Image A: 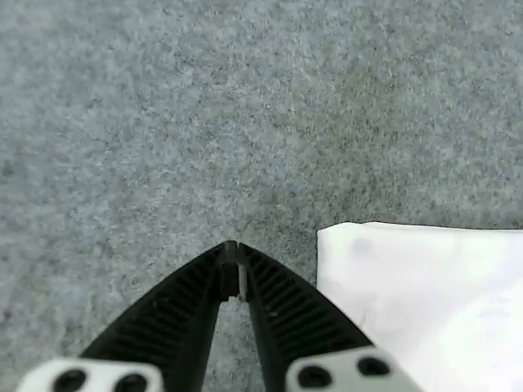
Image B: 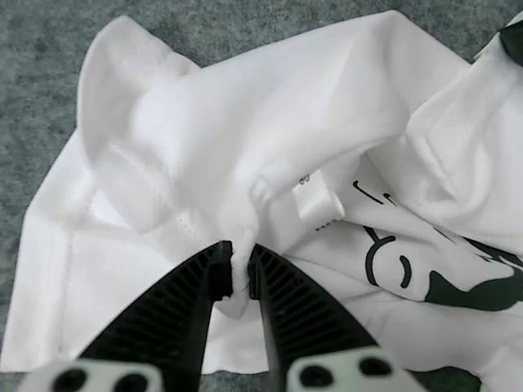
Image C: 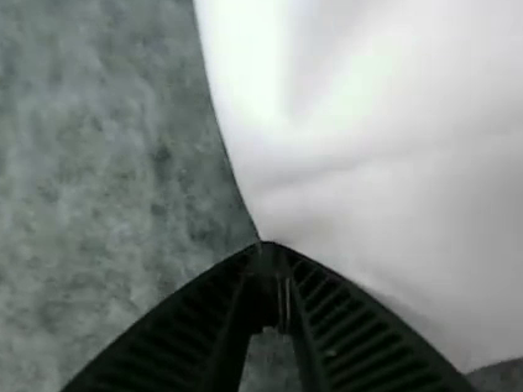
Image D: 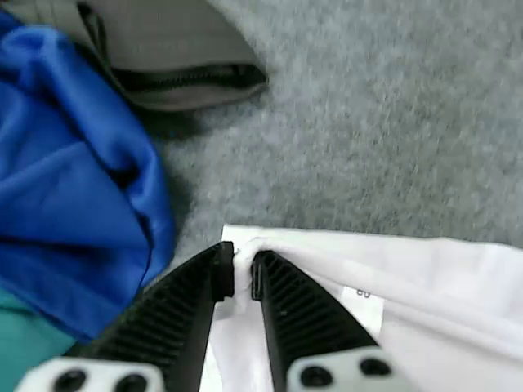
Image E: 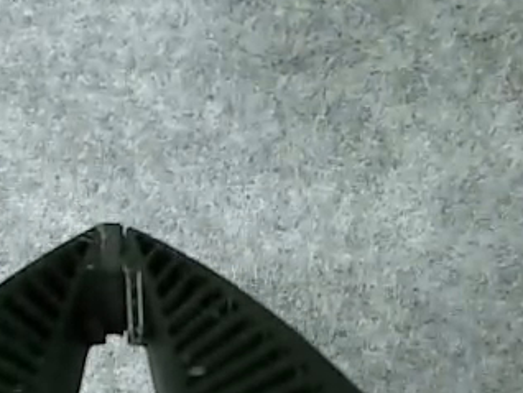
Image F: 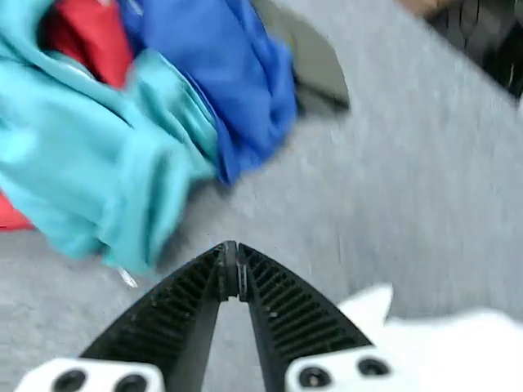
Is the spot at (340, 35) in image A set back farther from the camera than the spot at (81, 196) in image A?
Yes
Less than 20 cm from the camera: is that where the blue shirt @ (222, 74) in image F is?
No
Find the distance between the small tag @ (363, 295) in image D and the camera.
14.2 cm
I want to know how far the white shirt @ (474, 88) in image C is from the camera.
12.7 cm
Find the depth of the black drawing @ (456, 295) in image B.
14.4 cm
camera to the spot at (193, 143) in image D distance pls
18.6 cm
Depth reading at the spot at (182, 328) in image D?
9.0 cm
